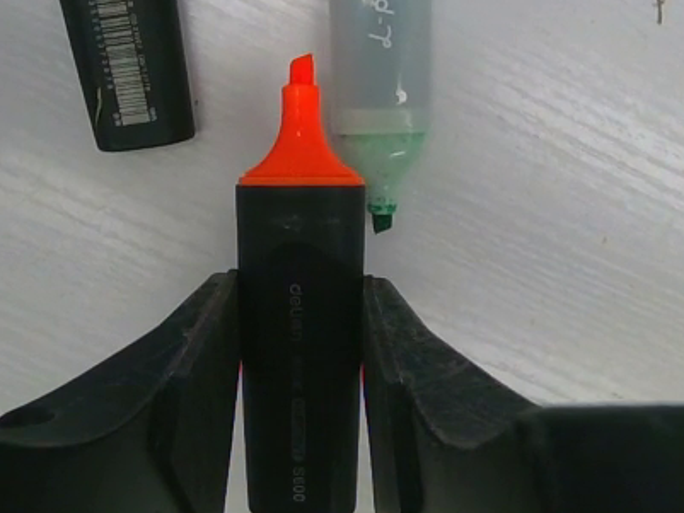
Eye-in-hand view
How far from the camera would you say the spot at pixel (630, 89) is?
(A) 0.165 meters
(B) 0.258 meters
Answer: (A)
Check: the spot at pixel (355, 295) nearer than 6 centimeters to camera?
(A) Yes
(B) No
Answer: (B)
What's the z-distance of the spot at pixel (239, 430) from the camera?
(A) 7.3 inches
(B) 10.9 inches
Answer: (A)
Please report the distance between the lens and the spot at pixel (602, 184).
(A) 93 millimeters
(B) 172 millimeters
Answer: (B)
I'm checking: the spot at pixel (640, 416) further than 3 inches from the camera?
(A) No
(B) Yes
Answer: (A)
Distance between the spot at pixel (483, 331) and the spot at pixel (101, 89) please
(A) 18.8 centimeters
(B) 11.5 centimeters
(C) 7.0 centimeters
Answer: (B)
